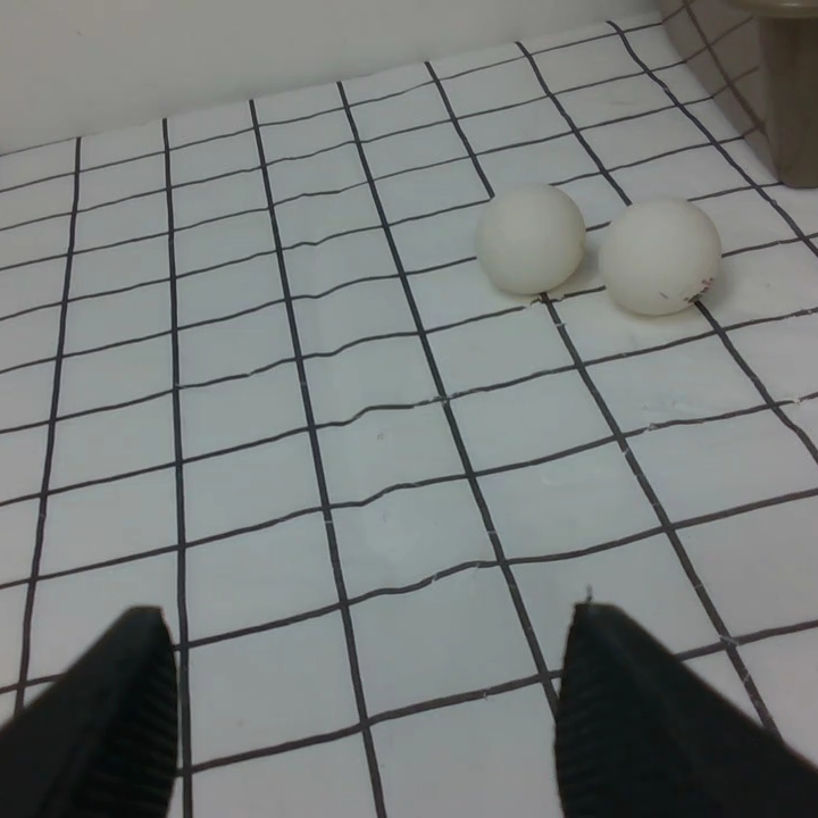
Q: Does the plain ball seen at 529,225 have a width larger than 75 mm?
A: No.
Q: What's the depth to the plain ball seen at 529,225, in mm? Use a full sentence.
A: Seen from the camera, the plain ball seen at 529,225 lies at a depth of 373 mm.
